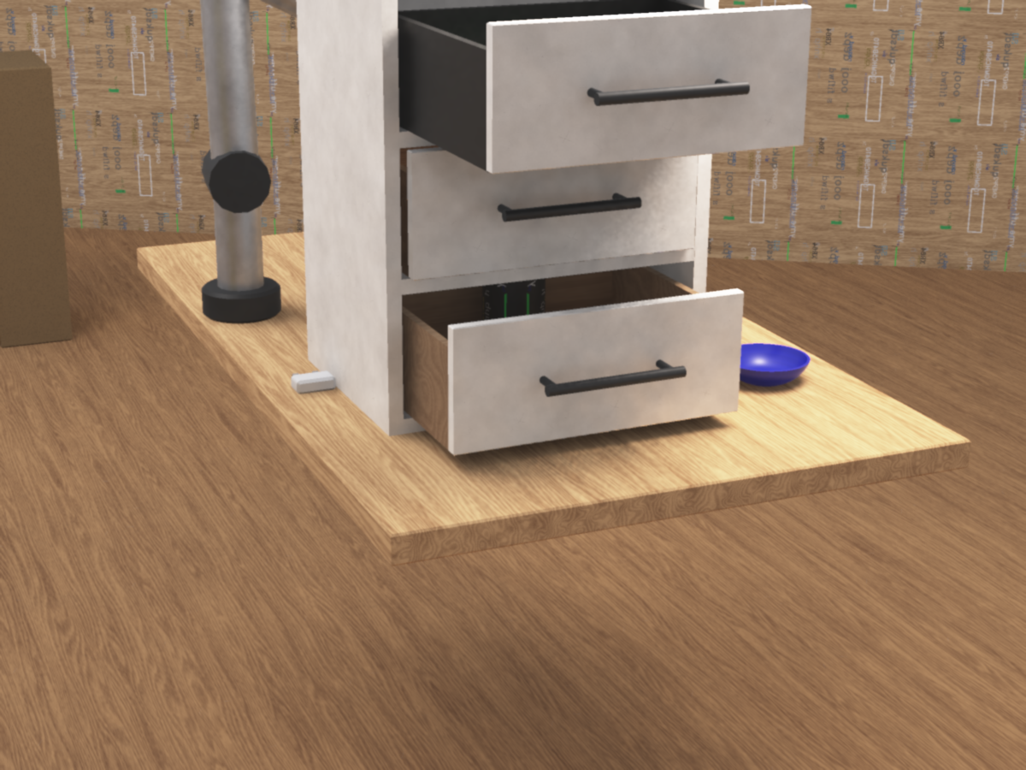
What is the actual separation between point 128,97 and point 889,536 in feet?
8.79

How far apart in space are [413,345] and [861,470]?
44.3 centimetres

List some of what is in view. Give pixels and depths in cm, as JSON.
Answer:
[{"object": "charger", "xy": [313, 382], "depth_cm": 187.0}]

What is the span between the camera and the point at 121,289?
447.0 cm

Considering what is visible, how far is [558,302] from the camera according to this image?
77.19 inches

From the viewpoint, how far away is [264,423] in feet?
11.78

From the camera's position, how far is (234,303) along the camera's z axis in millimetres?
2087

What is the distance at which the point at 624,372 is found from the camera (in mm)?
1716

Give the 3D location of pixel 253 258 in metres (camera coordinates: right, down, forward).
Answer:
(-0.301, -0.146, 2.098)

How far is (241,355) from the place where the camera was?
1990mm

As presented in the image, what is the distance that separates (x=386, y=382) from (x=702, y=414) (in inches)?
12.18

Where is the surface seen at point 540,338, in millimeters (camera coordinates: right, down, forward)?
(26, -43, 1667)

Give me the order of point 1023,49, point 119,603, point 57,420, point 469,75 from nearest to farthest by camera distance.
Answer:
point 469,75, point 119,603, point 57,420, point 1023,49

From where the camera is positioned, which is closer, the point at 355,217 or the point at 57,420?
the point at 355,217

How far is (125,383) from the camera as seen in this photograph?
3.81 m

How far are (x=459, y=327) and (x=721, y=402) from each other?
298mm

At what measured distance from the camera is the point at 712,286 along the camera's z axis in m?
4.53

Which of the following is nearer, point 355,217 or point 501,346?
point 501,346
